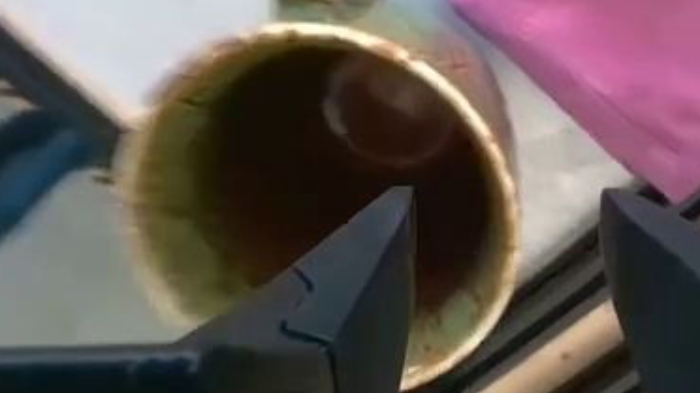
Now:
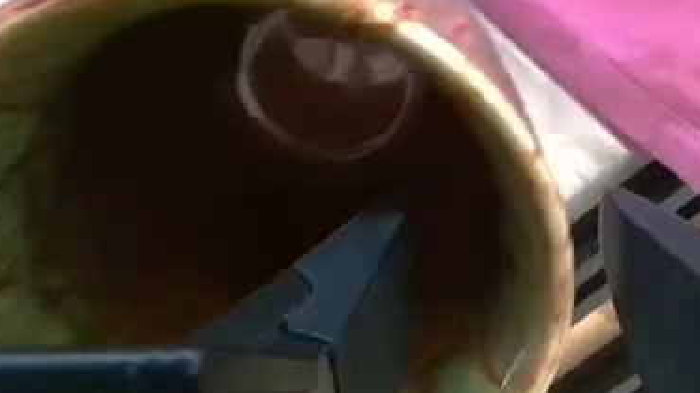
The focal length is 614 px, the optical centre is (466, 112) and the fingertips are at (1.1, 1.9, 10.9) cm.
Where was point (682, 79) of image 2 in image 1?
[657, 112]
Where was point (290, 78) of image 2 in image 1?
[367, 104]
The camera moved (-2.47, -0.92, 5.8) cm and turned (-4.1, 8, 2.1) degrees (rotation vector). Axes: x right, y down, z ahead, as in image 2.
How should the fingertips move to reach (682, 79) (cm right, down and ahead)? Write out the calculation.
In image 1: (657, 112)
Lens distortion: small
Corrected for the turn = (657, 112) rotated by (4.1, -8, -2.1) degrees = (566, 63)
Parallax in x = 566 - 682 = -116 px
Pixels from centre = 566 - 466 = 100 px
Depth = (focal length × move right - pixels from centre × move ahead) / parallax = (614 × (-2.47) - 100 × 5.8) / (-116) = (-1516.58 - 580) / (-116) = -2096.58 / (-116) = 18.1 cm
Right of the camera = (x - centre x) × depth / focal length = (682 - 466) × 18.1 / 614 = 6.4 cm
Down from the camera = (y - centre y) × depth / focal length = (79 - 112) × 18.1 / 614 = -1.0 cm
From the fingertips = (right, down, depth) - fingertips = (6.4, -1.0, 18.1) - (1.1, 1.9, 10.9) = (5.3, -2.9, 7.2) cm
Between the fingers? no
